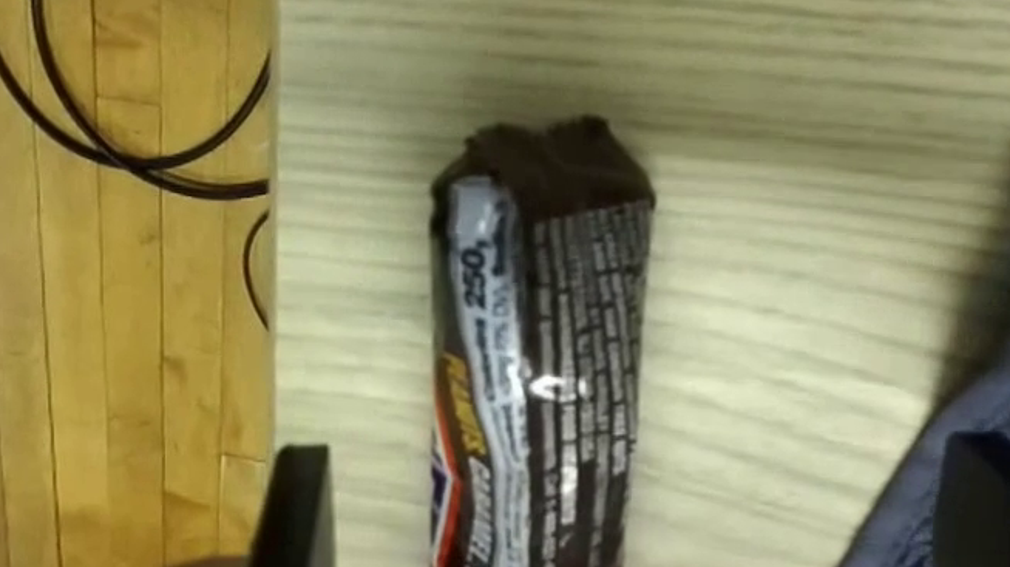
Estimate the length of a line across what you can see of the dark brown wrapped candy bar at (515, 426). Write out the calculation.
True size ~ 3.1 cm
Edge pixels: (434, 421), (636, 434)
Size in the image = sqrt((636 - 434)**2 + (434 - 421)**2) = 202 px
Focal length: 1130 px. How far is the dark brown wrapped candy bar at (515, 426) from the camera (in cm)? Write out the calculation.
Distance from the camera = focal length * true size / size in the image = 1130 * 3.1 / 202 = 17.3 cm
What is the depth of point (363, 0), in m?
0.173
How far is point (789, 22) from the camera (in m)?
0.163
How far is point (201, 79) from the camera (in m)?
0.959
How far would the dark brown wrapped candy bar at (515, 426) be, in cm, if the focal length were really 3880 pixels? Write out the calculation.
Distance from the camera = focal length * true size / size in the image = 3880 * 3.1 / 202 = 59.5 cm
